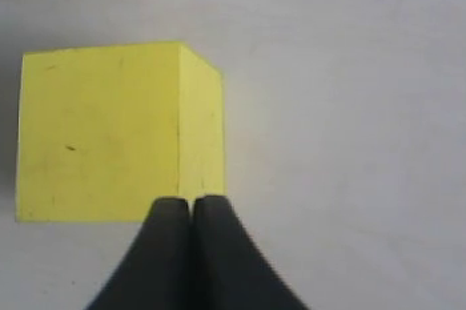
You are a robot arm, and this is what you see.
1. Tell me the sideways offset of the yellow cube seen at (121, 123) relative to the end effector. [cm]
The lateral move that lines the hand up with the yellow cube seen at (121, 123) is 2.1 cm to the left.
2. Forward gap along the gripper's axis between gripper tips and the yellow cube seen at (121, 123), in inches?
Along where the gripper points, the separation between its tips and the yellow cube seen at (121, 123) is 3.9 in.
